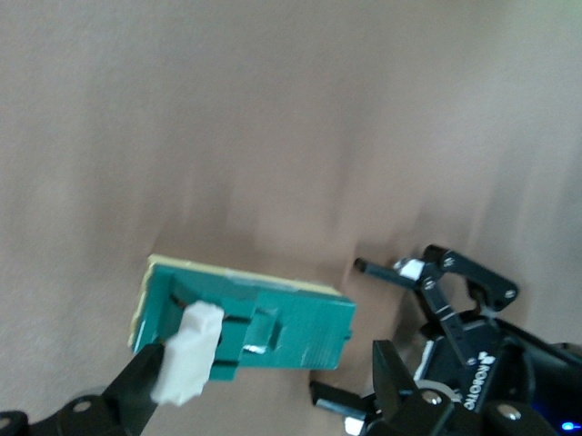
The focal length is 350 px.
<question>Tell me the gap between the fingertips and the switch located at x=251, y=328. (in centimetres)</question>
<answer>2.3</answer>
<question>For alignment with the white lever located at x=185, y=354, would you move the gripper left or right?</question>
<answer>left</answer>
